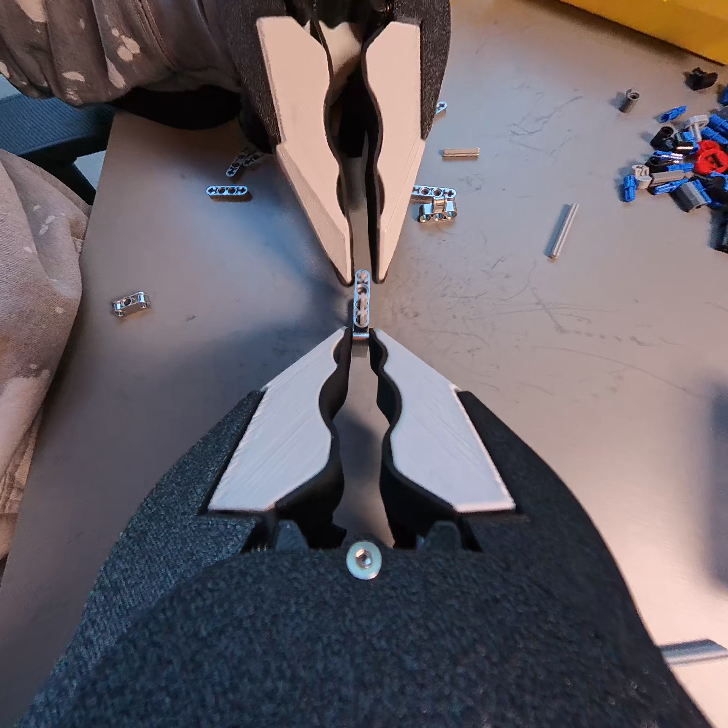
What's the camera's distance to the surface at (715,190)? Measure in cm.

17.2 centimetres

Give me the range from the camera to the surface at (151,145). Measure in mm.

246 millimetres

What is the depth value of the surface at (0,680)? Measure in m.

0.147 metres

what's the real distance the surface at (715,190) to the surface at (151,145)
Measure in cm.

38.6 centimetres

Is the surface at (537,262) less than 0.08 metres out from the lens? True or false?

False

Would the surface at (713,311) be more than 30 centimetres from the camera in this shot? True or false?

False

